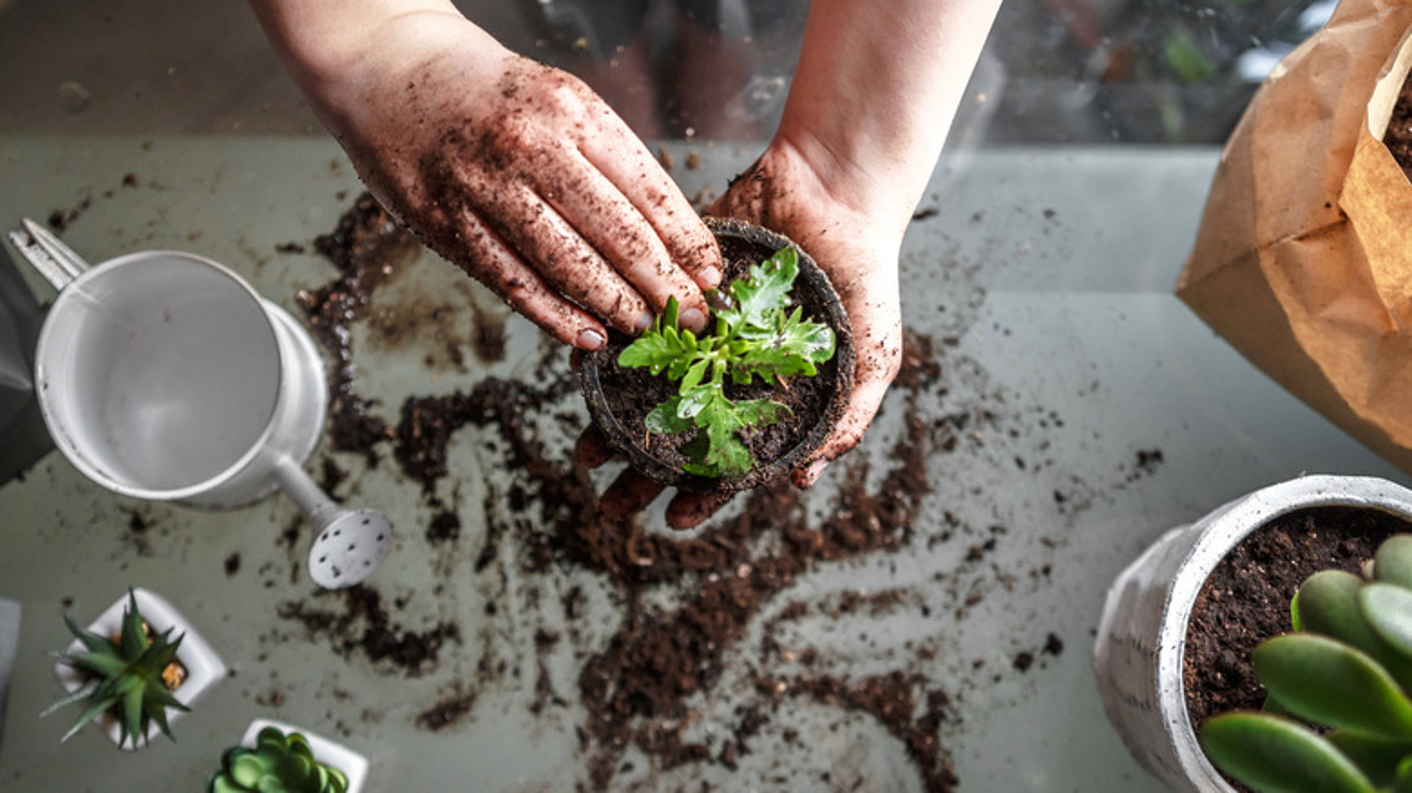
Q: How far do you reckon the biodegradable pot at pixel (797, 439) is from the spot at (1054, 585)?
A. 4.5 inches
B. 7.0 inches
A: B.
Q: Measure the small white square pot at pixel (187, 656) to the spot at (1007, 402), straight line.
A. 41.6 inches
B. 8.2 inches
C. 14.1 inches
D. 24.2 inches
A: C.
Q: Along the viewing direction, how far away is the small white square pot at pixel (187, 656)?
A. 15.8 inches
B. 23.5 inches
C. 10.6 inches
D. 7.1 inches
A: A.
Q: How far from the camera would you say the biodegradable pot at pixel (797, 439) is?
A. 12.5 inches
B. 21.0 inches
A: A.
